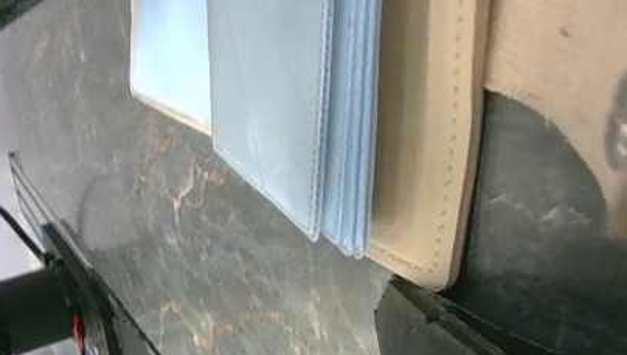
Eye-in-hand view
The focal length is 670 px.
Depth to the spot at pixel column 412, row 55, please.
12.5 cm
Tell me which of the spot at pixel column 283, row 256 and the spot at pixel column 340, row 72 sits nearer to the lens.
the spot at pixel column 340, row 72
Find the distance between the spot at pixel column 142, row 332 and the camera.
38.9 cm
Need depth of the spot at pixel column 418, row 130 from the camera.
13.0 cm
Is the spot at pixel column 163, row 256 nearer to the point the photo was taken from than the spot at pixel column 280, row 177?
no
